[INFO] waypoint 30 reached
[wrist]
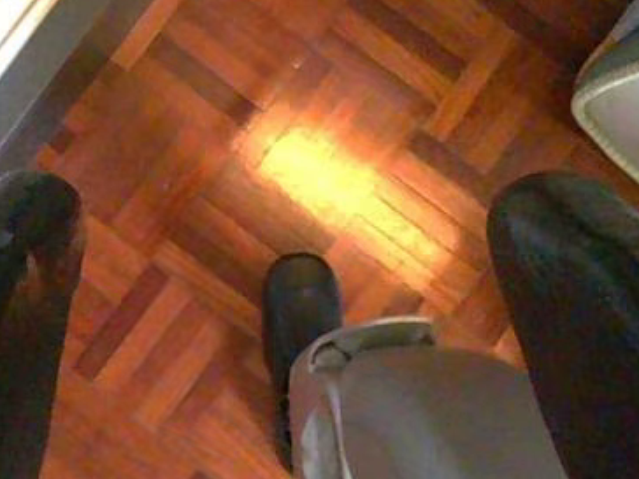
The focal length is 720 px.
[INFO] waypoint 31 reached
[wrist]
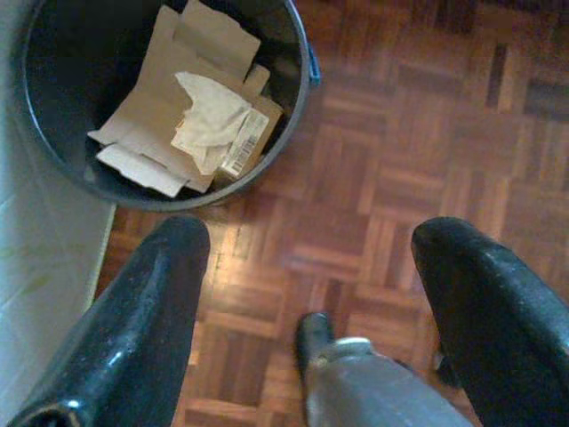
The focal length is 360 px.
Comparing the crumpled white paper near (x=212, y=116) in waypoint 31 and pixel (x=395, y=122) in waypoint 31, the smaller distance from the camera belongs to the crumpled white paper near (x=212, y=116) in waypoint 31.
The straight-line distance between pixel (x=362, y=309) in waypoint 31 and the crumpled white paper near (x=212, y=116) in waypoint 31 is 41 centimetres.
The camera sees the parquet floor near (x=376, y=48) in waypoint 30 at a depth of 66 centimetres.
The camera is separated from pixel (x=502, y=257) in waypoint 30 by 10 centimetres.
